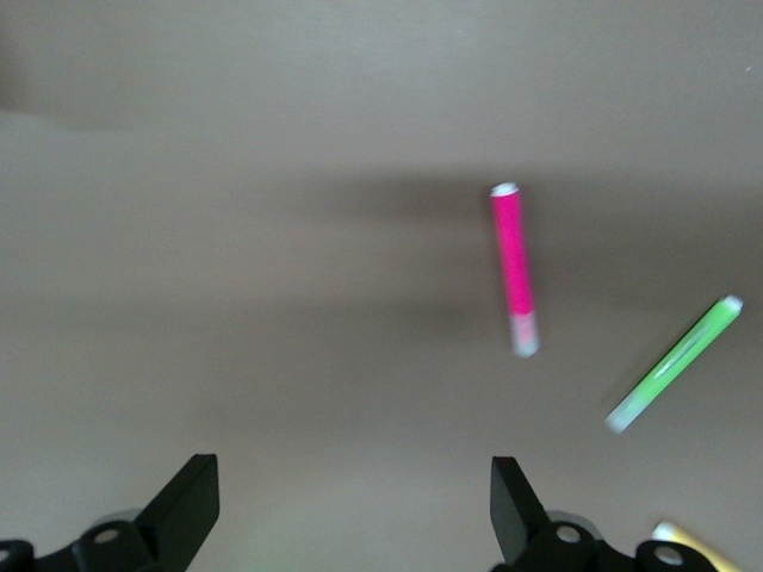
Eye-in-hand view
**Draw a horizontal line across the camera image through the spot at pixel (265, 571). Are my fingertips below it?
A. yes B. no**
B

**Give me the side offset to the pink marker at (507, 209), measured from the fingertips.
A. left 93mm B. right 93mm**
B

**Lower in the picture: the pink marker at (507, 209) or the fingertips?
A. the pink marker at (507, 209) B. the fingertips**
B

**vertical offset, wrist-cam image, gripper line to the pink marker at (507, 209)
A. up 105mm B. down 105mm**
A

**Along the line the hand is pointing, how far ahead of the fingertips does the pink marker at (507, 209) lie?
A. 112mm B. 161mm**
B

